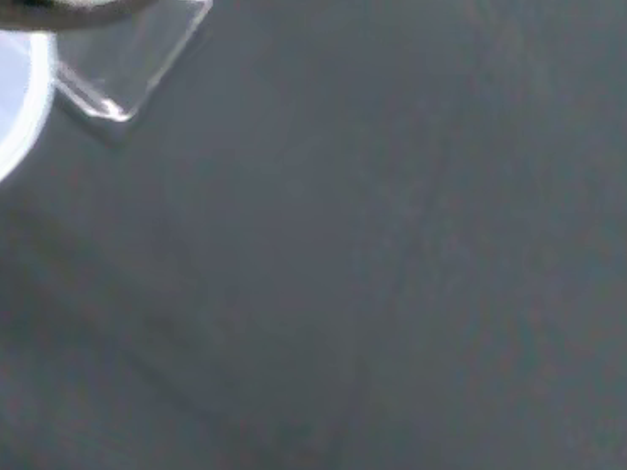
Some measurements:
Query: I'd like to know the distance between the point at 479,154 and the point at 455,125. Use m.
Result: Roughly 0.022 m.
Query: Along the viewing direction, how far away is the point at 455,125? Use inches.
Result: Roughly 23.8 in.
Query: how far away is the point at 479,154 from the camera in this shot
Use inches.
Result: Roughly 24.0 in.
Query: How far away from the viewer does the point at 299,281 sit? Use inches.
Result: Roughly 19.0 in.
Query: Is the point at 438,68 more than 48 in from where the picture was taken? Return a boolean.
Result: False
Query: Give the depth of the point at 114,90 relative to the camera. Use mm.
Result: Roughly 451 mm.
